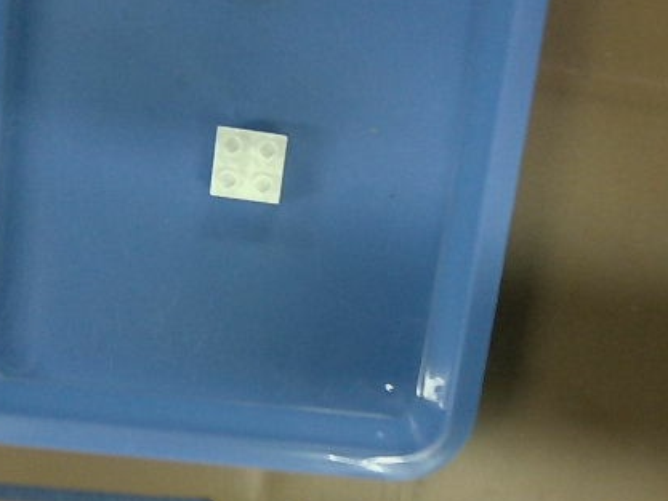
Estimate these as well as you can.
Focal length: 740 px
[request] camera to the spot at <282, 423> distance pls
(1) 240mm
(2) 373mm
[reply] 2
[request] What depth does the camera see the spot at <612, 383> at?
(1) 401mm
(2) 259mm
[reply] 1
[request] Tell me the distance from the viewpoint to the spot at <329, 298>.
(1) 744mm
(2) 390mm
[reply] 2
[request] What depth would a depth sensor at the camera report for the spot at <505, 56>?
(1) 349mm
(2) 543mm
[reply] 1
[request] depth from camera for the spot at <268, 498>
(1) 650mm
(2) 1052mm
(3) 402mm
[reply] 3
